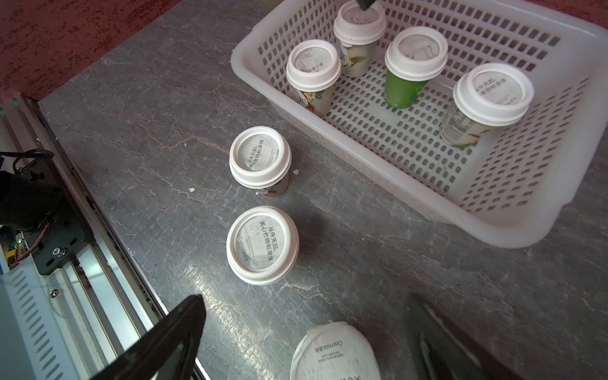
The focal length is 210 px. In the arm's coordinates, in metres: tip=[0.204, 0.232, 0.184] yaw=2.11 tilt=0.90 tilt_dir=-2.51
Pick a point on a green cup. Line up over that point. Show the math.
Green cup: pixel (402, 90)
Where the gripper would land: (317, 298)
Error right in the image ≈ 0.122 m
Error up in the image ≈ 0.239 m
Image right, in the arm's axes = (cos(yaw), sin(yaw)) = (cos(2.11), sin(2.11)) = (-0.513, 0.858)
Image up, in the arm's axes = (-sin(yaw), cos(yaw)) = (-0.858, -0.513)
Move = error right × image right + error up × image up = 0.122 × (-0.513, 0.858) + 0.239 × (-0.858, -0.513) = (-0.268, -0.018) m
New position = tip + move = (0.204, 0.232) + (-0.268, -0.018) = (-0.064, 0.214) m
Distance to move = √((-0.268)² + (-0.018)²) = 0.269 m
Lined up to begin with (within 0.02 m)? 0.269 ≥ 0.02, so no
